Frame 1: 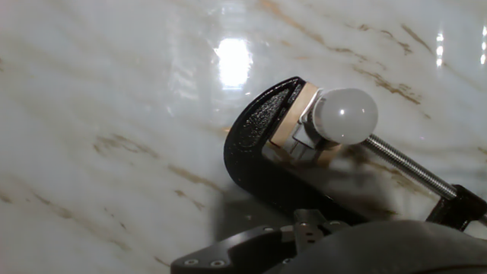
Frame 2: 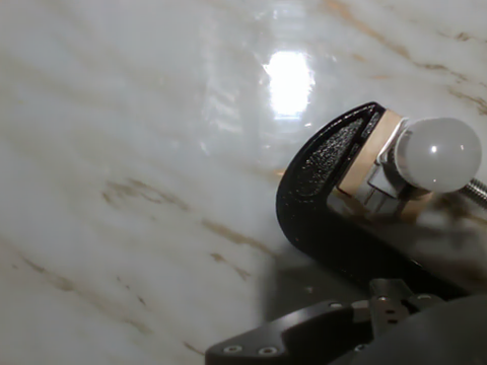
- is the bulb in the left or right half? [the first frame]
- right
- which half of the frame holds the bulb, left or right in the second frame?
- right
